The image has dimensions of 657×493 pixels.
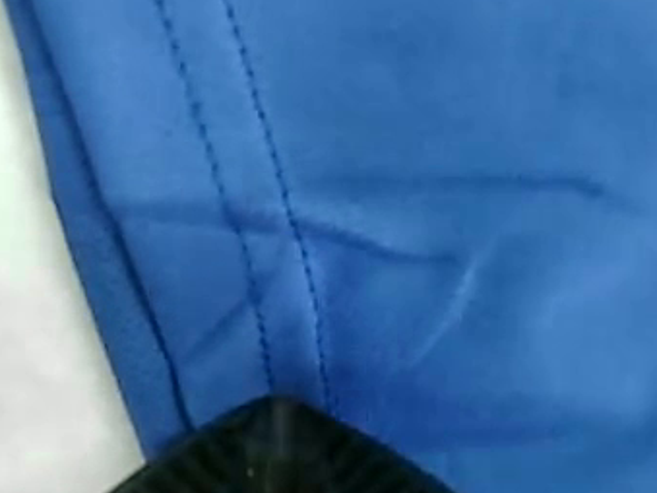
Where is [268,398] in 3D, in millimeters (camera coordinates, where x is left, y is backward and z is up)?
(8, -118, -21)

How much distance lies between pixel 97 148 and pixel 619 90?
6.7 centimetres

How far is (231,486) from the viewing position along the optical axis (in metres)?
0.10

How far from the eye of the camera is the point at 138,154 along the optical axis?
112mm

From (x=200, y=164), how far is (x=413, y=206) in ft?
0.09

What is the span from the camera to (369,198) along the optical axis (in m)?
0.12

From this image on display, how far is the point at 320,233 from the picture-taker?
0.375 feet

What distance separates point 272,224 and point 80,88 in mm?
29

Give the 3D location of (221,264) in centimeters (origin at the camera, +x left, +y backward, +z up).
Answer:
(1.4, -11.5, -0.2)

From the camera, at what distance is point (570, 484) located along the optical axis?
123 mm

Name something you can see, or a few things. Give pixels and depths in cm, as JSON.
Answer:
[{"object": "royal-blue cloth shirt", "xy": [531, 121], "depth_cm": 11.5}]

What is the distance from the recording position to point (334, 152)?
11.4 centimetres

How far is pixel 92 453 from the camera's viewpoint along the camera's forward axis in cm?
12.6

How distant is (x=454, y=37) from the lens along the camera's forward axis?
0.11 metres
